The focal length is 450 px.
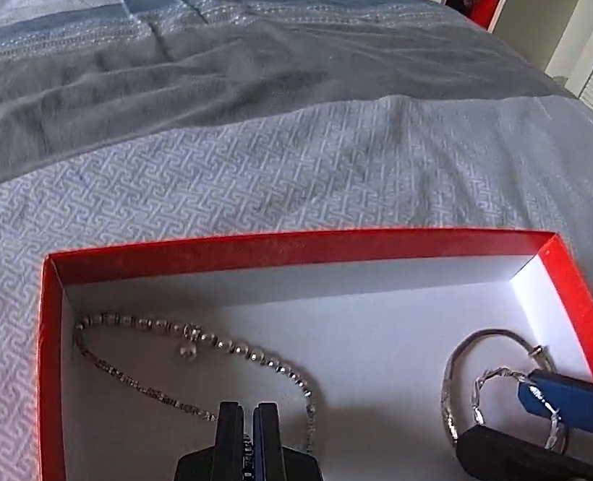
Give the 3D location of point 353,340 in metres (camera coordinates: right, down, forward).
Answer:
(0.022, 0.036, 0.161)

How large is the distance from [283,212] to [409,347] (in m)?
0.079

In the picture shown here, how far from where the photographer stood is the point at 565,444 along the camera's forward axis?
0.499 feet

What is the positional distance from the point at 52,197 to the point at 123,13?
0.835 feet

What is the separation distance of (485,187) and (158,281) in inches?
7.91

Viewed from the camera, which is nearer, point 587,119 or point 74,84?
point 74,84

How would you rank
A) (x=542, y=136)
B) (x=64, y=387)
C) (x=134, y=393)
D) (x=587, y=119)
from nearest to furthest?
(x=64, y=387) < (x=134, y=393) < (x=542, y=136) < (x=587, y=119)

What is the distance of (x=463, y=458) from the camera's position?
0.431 ft

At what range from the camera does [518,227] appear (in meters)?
0.232

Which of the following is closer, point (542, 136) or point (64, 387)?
point (64, 387)

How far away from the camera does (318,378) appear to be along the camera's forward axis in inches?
5.86

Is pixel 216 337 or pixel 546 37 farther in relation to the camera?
pixel 546 37

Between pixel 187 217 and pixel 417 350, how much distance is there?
0.108 metres

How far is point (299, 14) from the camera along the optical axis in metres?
0.405

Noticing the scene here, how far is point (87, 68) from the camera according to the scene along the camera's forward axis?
0.868ft

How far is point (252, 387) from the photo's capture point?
14.1 centimetres

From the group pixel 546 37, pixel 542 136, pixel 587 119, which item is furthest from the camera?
pixel 546 37

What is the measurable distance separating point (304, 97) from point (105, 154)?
0.128 meters

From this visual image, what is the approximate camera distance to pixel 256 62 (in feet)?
0.975

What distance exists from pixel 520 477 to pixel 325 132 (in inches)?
7.57

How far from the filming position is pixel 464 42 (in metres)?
0.462

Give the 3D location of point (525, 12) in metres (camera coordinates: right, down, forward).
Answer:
(0.779, -0.785, 1.218)

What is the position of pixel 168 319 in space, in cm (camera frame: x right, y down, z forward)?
(-4.3, 2.7, 14.6)
